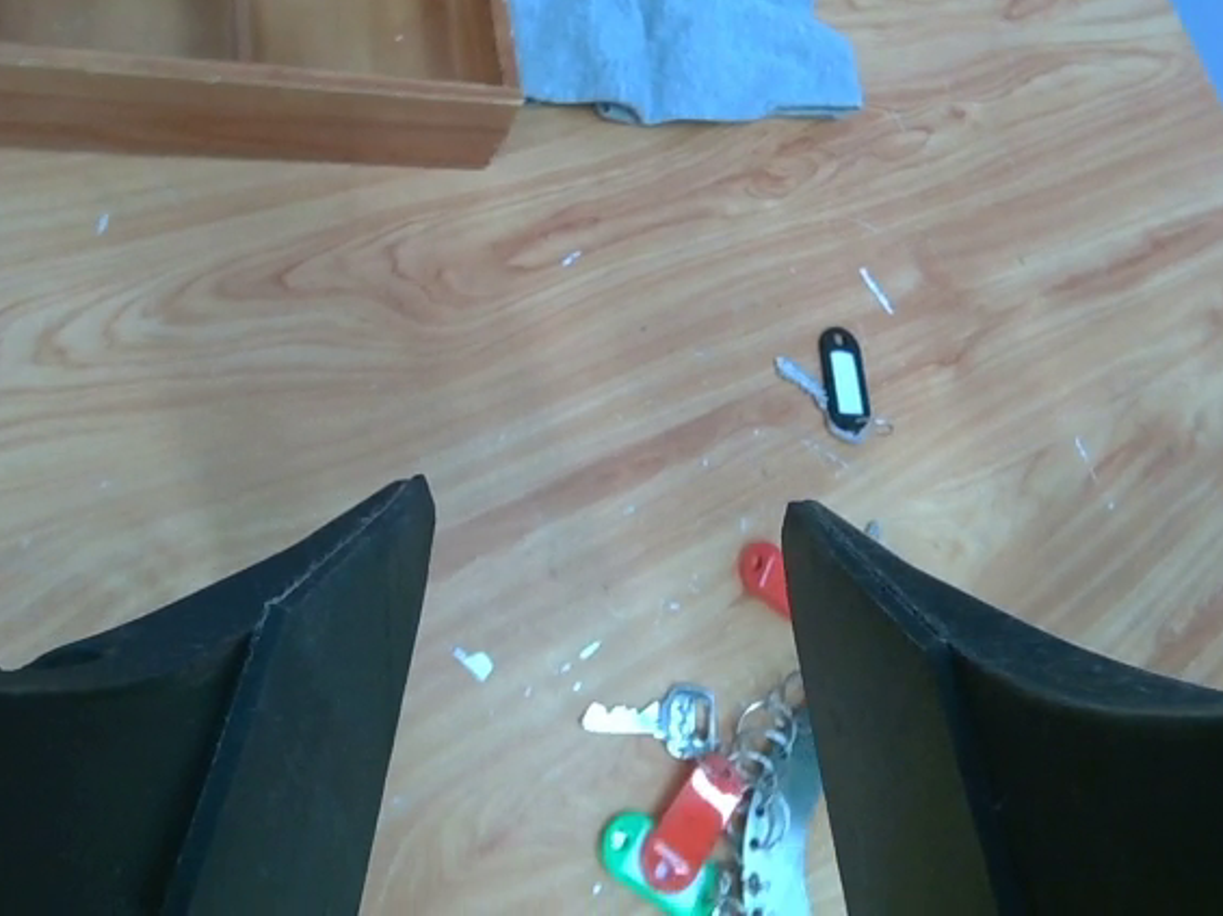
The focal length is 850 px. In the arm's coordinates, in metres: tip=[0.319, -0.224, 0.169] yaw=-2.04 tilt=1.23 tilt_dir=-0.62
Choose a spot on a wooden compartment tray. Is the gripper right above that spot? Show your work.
Wooden compartment tray: at (317, 18)
Going straight down, the gripper lands at: (431, 592)
Offset right in the picture ~ -0.066 m
Offset up in the picture ~ 0.208 m
Picture right, in the arm's axes = (cos(yaw), sin(yaw)) = (cos(-2.04), sin(-2.04)) = (-0.452, -0.892)
Picture up, in the arm's axes = (-sin(yaw), cos(yaw)) = (0.892, -0.452)
Move = offset right * picture right + offset up * picture up = -0.066 * (-0.452, -0.892) + 0.208 * (0.892, -0.452) = (0.215, -0.035) m
New position = tip + move = (0.319, -0.224) + (0.215, -0.035) = (0.534, -0.259) m
Length of the move = sqrt(0.215**2 + (-0.035)**2) = 0.218 m
Lined up (within 0.02 m)? 0.218 >= 0.02, so no
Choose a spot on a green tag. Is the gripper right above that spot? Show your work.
Green tag: at (628, 830)
Going straight down, the gripper lands at: (431, 592)
Offset right in the picture ~ 0.075 m
Offset up in the picture ~ -0.077 m
Picture right, in the arm's axes = (cos(yaw), sin(yaw)) = (cos(-2.04), sin(-2.04)) = (-0.452, -0.892)
Picture up, in the arm's axes = (-sin(yaw), cos(yaw)) = (0.892, -0.452)
Move = offset right * picture right + offset up * picture up = 0.075 * (-0.452, -0.892) + (-0.077) * (0.892, -0.452) = (-0.103, -0.032) m
New position = tip + move = (0.319, -0.224) + (-0.103, -0.032) = (0.216, -0.256) m
Length of the move = sqrt((-0.103)**2 + (-0.032)**2) = 0.108 m
Lined up (within 0.02 m)? 0.108 >= 0.02, so no
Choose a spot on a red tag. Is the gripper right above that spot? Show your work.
Red tag: at (682, 841)
Going straight down, the gripper lands at: (431, 592)
Offset right in the picture ~ 0.095 m
Offset up in the picture ~ -0.081 m
Picture right, in the arm's axes = (cos(yaw), sin(yaw)) = (cos(-2.04), sin(-2.04)) = (-0.452, -0.892)
Picture up, in the arm's axes = (-sin(yaw), cos(yaw)) = (0.892, -0.452)
Move = offset right * picture right + offset up * picture up = 0.095 * (-0.452, -0.892) + (-0.081) * (0.892, -0.452) = (-0.115, -0.048) m
New position = tip + move = (0.319, -0.224) + (-0.115, -0.048) = (0.204, -0.272) m
Length of the move = sqrt((-0.115)**2 + (-0.048)**2) = 0.125 m
Lined up (within 0.02 m)? 0.125 >= 0.02, so no
